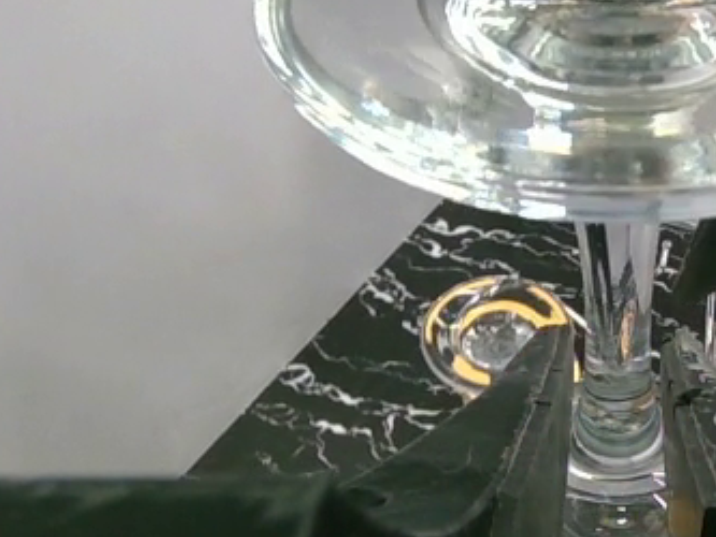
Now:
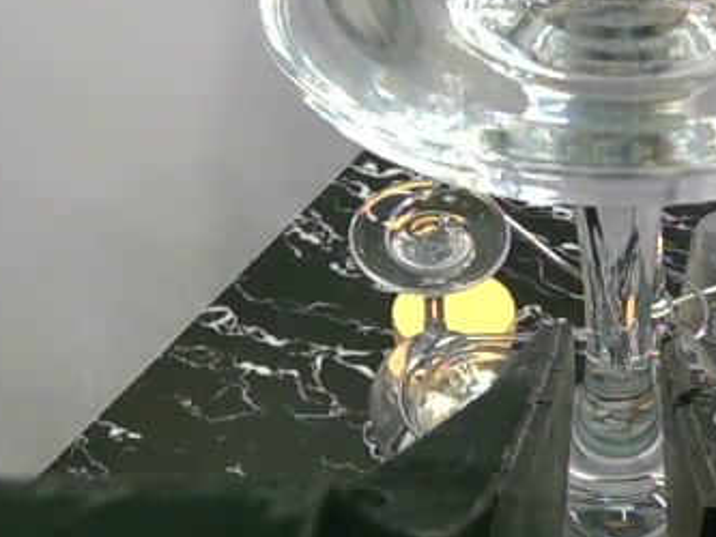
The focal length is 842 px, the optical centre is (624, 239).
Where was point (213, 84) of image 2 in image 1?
[296, 156]
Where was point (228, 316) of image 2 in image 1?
[306, 374]
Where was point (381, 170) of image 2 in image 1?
[451, 228]
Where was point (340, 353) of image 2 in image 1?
[411, 412]
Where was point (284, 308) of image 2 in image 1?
[359, 366]
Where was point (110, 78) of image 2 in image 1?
[202, 157]
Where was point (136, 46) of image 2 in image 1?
[226, 126]
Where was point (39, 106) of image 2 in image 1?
[139, 188]
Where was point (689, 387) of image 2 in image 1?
on the gripper
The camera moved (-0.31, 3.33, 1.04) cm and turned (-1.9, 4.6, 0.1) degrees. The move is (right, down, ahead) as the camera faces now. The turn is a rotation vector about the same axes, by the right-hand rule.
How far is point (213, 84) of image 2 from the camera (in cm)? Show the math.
Same point in image 1: (296, 156)
Lens distortion: small
Without the rotation = (296, 156) rotated by (1.9, -4.6, -0.1) degrees = (214, 125)
Shift in y = 125 - 84 = 41 px
Pixels from centre = 125 - 239 = -114 px
Depth = (focal length · move down - pixels from centre · move ahead) / shift = (842 · 3.33 - (-114) · 1.04) / 41 = (2803.86 - (-118.56)) / 41 = 2922.42 / 41 = 71.3 cm
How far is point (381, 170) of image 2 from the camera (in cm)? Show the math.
Same point in image 1: (451, 228)
Lens distortion: small
Without the rotation = (451, 228) rotated by (1.9, -4.6, -0.1) degrees = (379, 200)
Shift in y = 200 - 170 = 30 px
Pixels from centre = 200 - 239 = -39 px
Depth = (focal length · move down - pixels from centre · move ahead) / shift = (842 · 3.33 - (-39) · 1.04) / 30 = (2803.86 - (-40.56)) / 30 = 2844.42 / 30 = 94.8 cm
